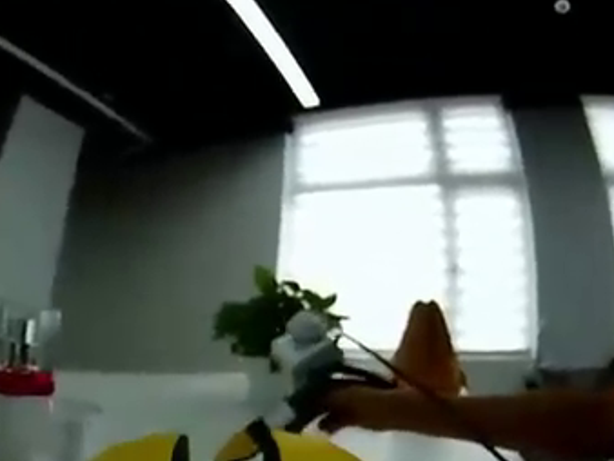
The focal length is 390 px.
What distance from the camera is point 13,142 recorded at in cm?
222.2

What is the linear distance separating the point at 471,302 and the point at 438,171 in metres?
0.906

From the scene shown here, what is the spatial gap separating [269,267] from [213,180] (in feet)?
3.023

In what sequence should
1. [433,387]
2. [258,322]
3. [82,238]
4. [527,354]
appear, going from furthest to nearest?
[82,238], [527,354], [433,387], [258,322]

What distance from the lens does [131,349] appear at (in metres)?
2.753

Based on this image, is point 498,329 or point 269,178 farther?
point 269,178

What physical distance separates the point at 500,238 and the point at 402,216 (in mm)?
695

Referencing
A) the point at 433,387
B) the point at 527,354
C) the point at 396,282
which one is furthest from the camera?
the point at 396,282

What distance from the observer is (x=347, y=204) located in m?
2.724

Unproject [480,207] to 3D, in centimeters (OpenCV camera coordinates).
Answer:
(117.7, -16.4, 240.6)

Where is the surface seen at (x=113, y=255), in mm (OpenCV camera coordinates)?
(-1705, 207, 3109)

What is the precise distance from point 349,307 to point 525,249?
49.34 inches

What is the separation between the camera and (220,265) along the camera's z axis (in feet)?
9.148

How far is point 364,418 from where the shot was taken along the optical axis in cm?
37.2

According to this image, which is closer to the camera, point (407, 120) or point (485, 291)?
point (485, 291)

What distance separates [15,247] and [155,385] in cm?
207.1

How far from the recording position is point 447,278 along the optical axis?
234.4cm

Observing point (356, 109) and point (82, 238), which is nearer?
point (356, 109)

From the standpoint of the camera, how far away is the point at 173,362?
262.3cm

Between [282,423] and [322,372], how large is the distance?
0.071 metres

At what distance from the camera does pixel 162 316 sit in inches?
109.14

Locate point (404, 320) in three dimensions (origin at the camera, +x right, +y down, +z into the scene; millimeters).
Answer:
(634, 551, 2357)

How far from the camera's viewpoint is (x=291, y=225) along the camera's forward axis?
9.244 ft
